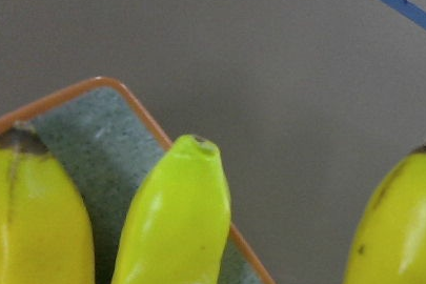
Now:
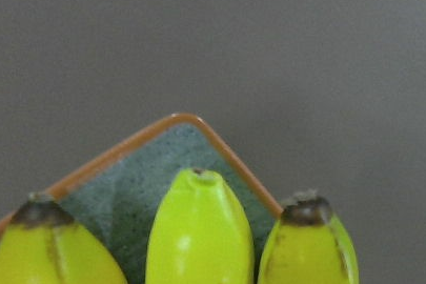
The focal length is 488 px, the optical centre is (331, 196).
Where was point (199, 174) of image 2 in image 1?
moved
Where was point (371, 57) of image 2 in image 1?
[315, 50]
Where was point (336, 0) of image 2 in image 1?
out of view
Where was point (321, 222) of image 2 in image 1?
moved
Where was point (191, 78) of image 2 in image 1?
[133, 52]
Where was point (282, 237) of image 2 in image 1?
moved
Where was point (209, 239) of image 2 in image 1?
moved
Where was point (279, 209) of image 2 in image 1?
moved
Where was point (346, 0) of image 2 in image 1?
out of view
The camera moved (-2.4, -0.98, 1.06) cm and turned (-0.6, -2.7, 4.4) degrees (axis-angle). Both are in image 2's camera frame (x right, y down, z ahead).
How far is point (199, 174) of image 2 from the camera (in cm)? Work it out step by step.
Match in image 1: it moved, so can't triangulate
Depth ≈ 14.8 cm
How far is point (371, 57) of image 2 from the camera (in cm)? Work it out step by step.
Match in image 1: (315, 50)
Lens distortion: small
With the camera's turn undone = (315, 50) rotated by (0.6, 2.7, -4.4) degrees = (327, 45)
Parallax in x = 327 - 371 = -44 px
Pixels from centre = 327 - 331 = -4 px
Depth = (focal length * move right - pixels from centre * move ahead) / parallax = (488 * (-2.4) - (-4) * 1.06) / (-44) = (-1171.2 - (-4.24)) / (-44) = -1166.96 / (-44) = 26.5 cm
